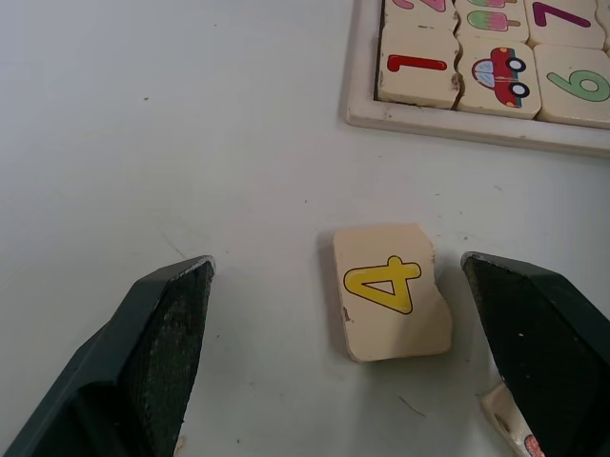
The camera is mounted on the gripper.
In this picture, how far from the camera is point (431, 430) in inches?
Answer:
3.4 inches.
What's the 3D distance point (504, 310) to point (360, 156) in inches?
Answer:
2.4 inches.
How far away does point (112, 243) sit from the point where this was shot in inches?
Answer:
4.1 inches.
